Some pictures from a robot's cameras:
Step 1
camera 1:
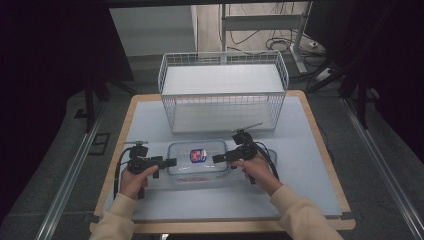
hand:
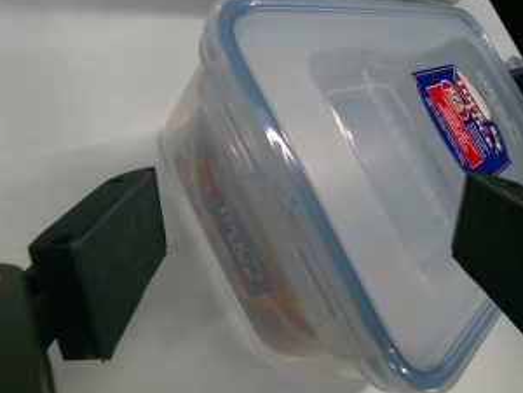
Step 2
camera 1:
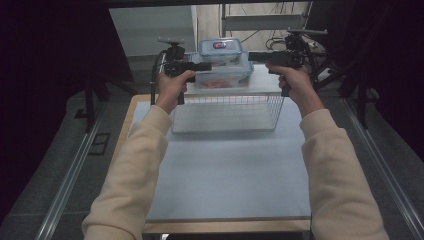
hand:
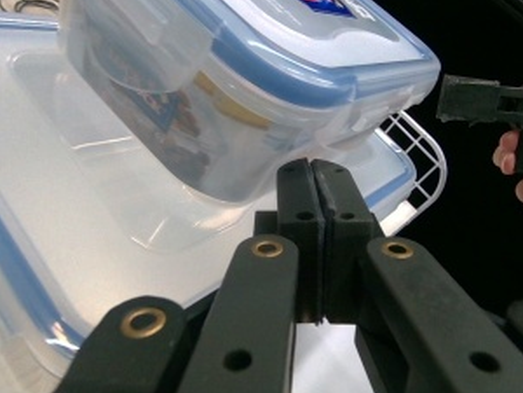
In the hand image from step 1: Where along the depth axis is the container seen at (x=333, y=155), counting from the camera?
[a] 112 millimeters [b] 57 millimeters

a

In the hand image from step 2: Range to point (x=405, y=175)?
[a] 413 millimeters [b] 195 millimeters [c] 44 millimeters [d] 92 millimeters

b

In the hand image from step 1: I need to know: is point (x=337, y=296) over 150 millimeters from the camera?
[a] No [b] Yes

a

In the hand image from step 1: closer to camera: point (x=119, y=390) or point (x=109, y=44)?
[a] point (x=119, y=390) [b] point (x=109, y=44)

a

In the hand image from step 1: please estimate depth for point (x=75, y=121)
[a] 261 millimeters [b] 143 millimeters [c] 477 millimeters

b

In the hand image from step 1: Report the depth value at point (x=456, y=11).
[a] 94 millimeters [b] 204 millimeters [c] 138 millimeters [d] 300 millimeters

b

